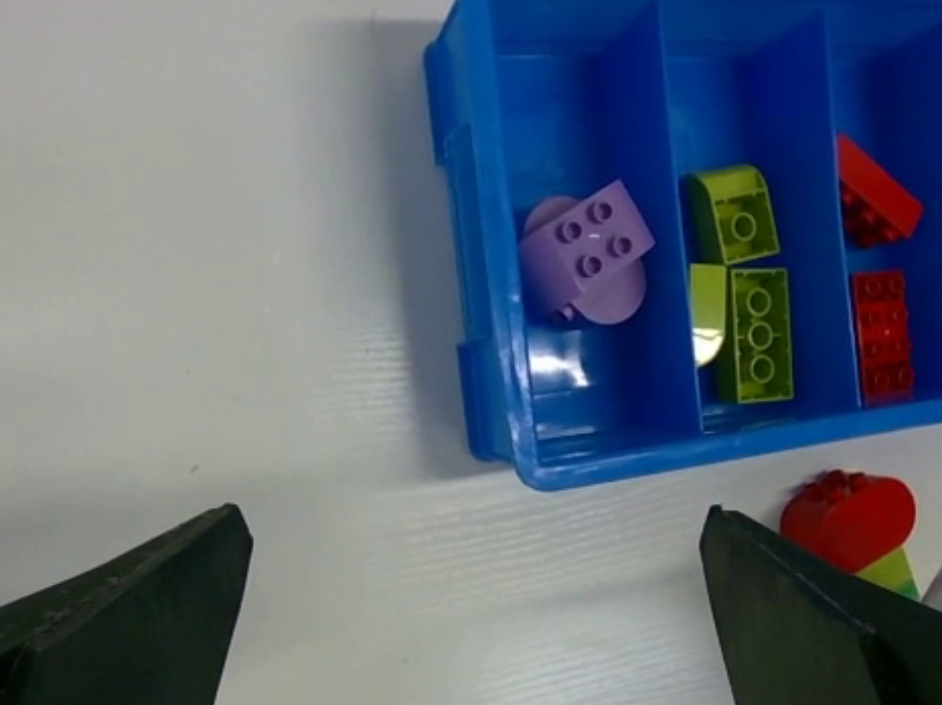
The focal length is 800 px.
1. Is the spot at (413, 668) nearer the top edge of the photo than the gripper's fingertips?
Nope.
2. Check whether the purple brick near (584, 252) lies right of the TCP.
Yep.
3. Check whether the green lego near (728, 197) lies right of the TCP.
Yep.
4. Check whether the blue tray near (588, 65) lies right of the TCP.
Yep.
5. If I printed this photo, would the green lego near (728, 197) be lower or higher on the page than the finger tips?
Higher.
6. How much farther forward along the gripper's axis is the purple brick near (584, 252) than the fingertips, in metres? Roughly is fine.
0.18 metres.
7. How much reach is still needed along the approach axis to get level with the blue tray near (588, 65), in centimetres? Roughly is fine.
29 centimetres.
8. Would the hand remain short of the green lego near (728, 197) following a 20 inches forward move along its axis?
Nope.
